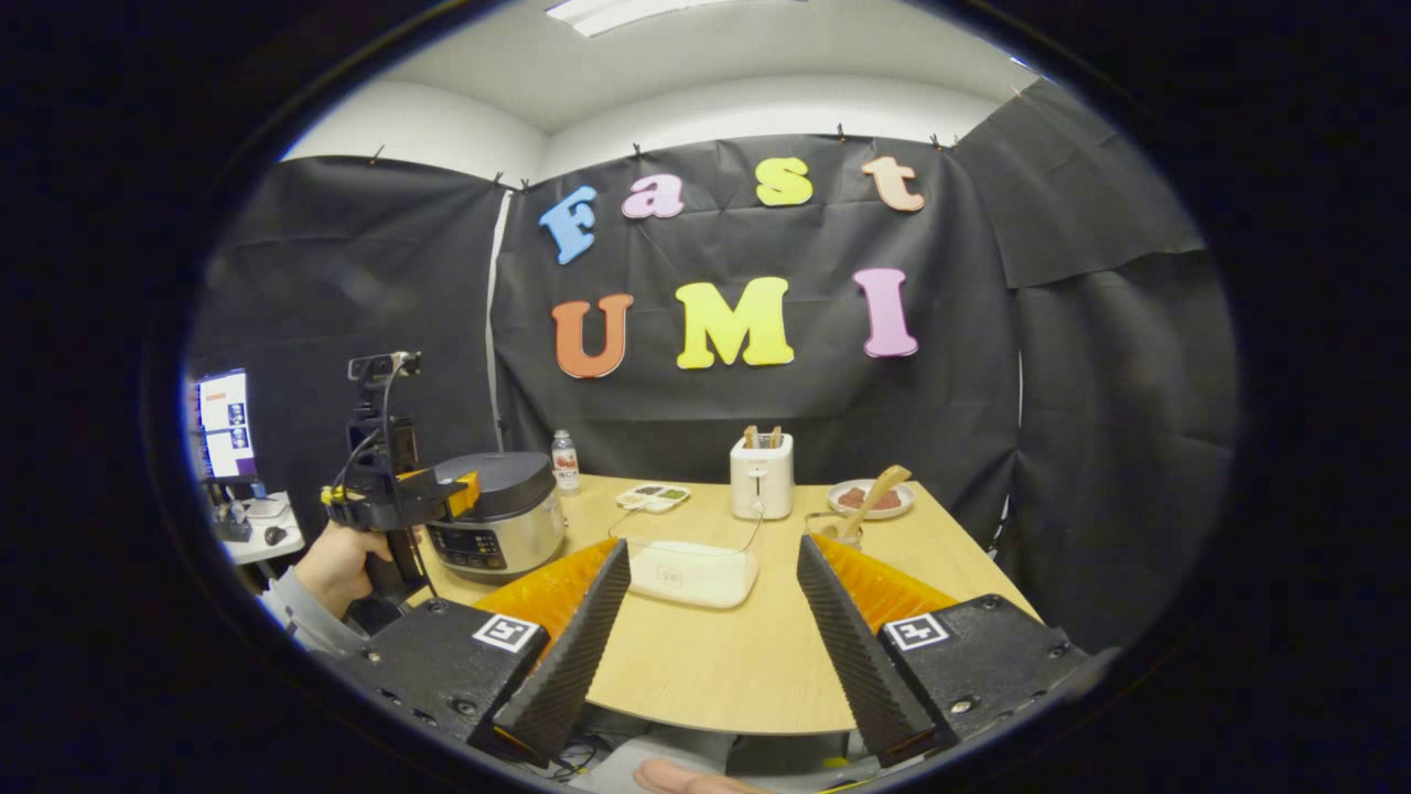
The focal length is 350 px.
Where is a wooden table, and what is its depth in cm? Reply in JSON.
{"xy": [717, 673], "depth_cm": 28.4}
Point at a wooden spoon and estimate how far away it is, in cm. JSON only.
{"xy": [876, 491], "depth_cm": 45.2}
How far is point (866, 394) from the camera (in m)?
0.980
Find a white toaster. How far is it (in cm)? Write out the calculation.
Location: (761, 474)
Opposite edges: (731, 477), (793, 476)
Apparent span = sqrt((793 - 731)^2 + (477 - 476)^2) = 62 px
Actual span: about 13.1 cm
Distance = focal length * actual span / apparent span = 350 * 13.1 / 62 = 74.0 cm
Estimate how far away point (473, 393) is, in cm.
109.5
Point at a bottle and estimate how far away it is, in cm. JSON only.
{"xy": [564, 461], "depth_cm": 88.7}
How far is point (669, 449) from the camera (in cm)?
112.6
